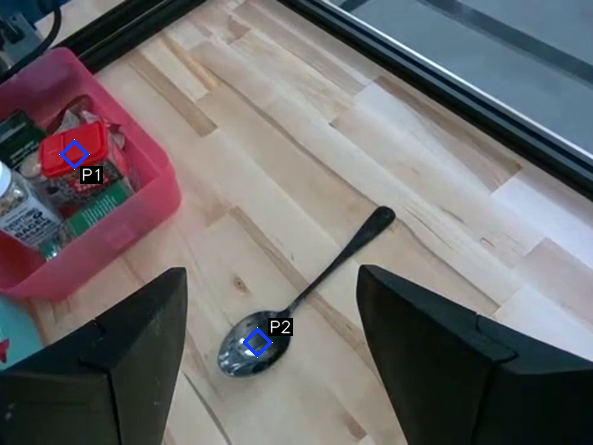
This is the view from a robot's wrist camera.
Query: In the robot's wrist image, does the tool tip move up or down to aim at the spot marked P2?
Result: Down
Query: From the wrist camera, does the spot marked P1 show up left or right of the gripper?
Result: Left
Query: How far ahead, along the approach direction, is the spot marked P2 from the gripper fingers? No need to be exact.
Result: 18 cm
